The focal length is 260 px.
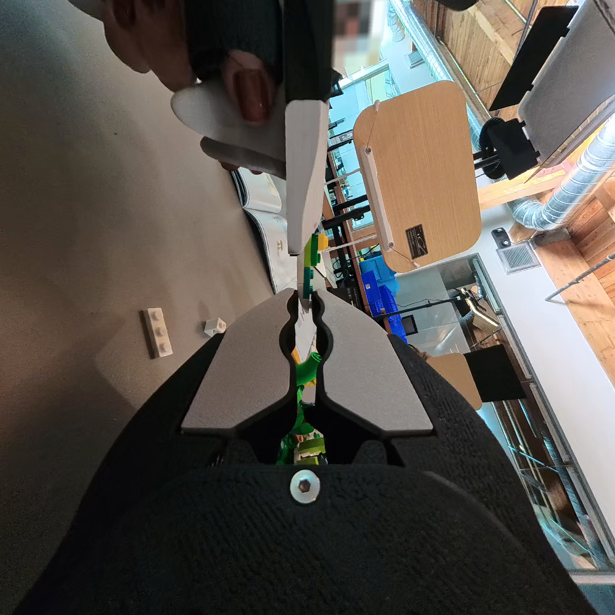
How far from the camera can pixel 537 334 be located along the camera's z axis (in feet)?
10.89

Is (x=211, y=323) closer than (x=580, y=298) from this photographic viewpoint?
Yes

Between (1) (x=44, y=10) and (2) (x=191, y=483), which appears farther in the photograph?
(1) (x=44, y=10)

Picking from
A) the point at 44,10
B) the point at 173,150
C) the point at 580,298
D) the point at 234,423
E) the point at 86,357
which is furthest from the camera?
the point at 580,298

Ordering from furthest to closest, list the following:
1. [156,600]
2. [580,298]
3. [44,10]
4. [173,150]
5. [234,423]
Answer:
[580,298], [173,150], [44,10], [234,423], [156,600]

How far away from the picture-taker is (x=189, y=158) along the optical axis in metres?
0.20

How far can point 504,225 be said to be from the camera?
12.415 ft

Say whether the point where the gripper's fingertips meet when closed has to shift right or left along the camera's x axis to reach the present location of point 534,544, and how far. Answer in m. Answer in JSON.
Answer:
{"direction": "right", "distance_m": 0.041}

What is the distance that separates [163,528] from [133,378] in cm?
8.3

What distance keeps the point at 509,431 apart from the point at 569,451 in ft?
1.78

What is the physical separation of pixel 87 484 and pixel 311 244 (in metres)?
0.12

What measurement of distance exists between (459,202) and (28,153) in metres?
0.67

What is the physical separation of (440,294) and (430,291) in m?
0.14

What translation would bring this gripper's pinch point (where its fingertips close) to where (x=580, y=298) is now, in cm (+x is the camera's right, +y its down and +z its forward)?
(340.4, -10.6, 307.5)

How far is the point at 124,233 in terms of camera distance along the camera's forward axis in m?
0.13

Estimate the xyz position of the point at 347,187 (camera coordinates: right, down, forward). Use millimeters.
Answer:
(666, -1998, 4309)

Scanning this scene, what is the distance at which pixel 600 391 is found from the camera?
9.652 ft

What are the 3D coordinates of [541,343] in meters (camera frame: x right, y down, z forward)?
(2.971, 0.453, 3.272)

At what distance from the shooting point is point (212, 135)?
103 mm

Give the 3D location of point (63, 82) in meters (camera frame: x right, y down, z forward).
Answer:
(-0.110, -0.101, 0.116)

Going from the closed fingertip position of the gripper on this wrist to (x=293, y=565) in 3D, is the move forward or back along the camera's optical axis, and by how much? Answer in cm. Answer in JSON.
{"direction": "back", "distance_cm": 10.4}

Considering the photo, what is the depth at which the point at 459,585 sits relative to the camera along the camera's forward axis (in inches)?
1.52

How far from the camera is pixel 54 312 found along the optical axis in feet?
0.30

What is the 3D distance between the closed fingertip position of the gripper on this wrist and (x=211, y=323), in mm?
66

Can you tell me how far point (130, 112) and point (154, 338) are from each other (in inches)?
5.34

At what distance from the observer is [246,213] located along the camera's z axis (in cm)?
27.8

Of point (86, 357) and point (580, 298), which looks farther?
point (580, 298)
